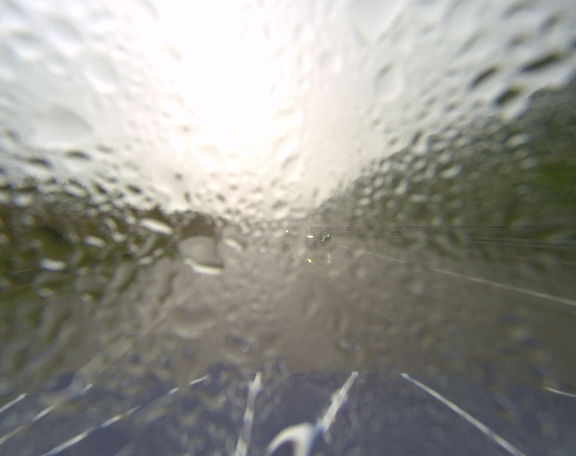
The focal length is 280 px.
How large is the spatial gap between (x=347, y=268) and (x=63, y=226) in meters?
16.1

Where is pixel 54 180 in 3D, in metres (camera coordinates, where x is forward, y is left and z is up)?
(18.08, 16.36, 3.26)

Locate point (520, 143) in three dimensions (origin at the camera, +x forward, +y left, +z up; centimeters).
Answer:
(7768, -5711, 2110)

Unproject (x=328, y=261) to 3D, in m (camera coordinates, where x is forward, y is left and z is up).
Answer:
(13.47, -1.75, -1.55)

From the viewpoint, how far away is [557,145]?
64.0 metres

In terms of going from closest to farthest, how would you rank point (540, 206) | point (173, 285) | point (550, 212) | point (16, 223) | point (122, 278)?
1. point (173, 285)
2. point (122, 278)
3. point (16, 223)
4. point (550, 212)
5. point (540, 206)

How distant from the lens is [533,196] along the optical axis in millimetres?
43882

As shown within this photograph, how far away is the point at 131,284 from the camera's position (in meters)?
8.42

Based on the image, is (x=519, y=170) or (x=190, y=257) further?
(x=519, y=170)

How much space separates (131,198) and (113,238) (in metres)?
11.4

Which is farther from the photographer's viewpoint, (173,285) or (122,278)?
(122,278)

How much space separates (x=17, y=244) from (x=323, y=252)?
48.6 ft

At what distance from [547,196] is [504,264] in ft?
137

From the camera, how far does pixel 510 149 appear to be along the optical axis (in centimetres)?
7932

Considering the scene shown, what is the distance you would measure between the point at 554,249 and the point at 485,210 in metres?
44.7

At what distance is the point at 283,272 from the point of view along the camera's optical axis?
1013 centimetres

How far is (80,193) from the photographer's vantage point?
810 inches

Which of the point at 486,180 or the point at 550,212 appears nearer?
the point at 550,212

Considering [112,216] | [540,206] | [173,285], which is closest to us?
[173,285]

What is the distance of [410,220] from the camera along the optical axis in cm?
7153

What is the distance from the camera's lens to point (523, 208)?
137ft

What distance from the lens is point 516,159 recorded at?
71389 millimetres

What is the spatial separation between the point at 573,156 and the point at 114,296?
230ft
